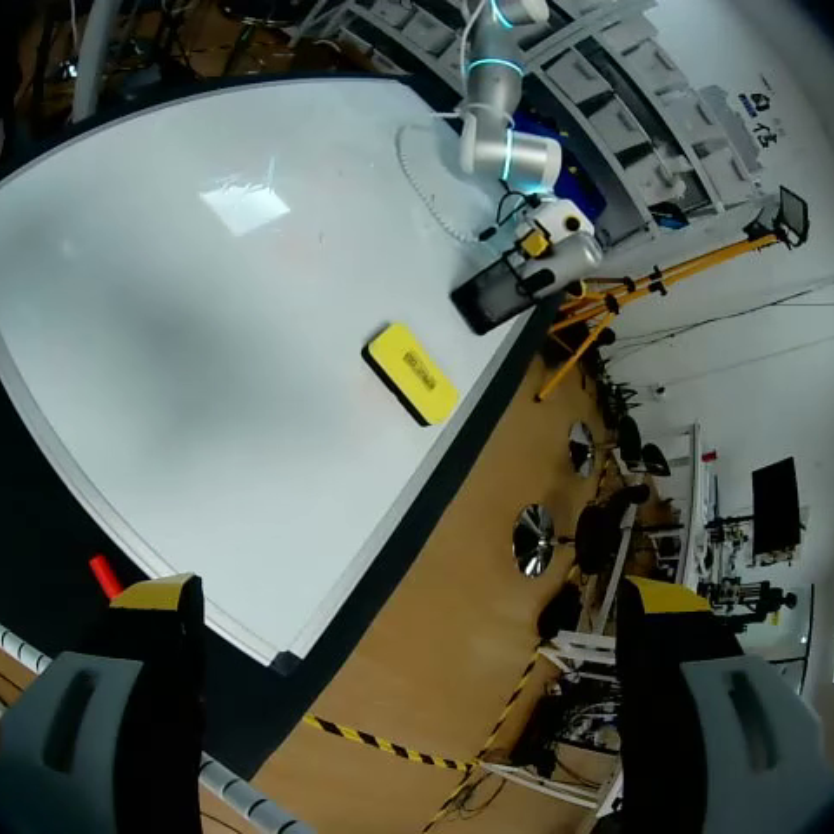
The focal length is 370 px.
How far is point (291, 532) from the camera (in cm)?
28.6
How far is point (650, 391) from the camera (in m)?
2.544
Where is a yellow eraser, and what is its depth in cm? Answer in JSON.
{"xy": [395, 355], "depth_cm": 36.1}
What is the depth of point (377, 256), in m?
0.406
